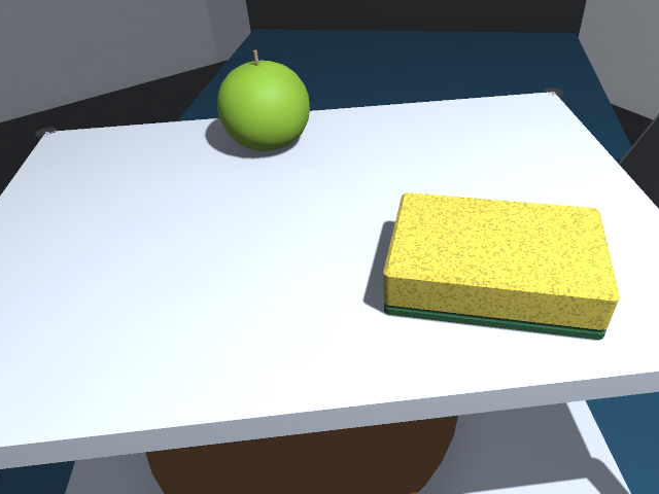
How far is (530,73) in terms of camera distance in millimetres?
1479

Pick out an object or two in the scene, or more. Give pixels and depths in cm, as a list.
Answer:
- sponge (500, 266): 24.8 cm

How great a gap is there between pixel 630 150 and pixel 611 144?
0.962 feet

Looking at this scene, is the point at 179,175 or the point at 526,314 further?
the point at 179,175

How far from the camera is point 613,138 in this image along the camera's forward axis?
1.183 metres

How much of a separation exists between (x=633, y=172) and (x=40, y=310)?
880mm

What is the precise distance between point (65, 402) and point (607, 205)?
0.317 m

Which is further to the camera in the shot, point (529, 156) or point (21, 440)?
point (529, 156)

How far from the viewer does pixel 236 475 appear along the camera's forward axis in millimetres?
416

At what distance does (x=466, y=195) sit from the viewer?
344 mm

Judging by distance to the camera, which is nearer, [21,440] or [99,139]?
[21,440]

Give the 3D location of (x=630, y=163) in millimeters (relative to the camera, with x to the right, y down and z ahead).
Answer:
(515, -144, 879)

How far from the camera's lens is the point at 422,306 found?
10.20 inches

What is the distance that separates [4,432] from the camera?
0.237 meters

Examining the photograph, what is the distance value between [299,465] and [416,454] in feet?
0.303

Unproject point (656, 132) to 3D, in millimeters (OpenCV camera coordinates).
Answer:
(531, -187, 833)

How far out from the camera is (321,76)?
1.549m

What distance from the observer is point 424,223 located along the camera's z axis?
27.7 cm
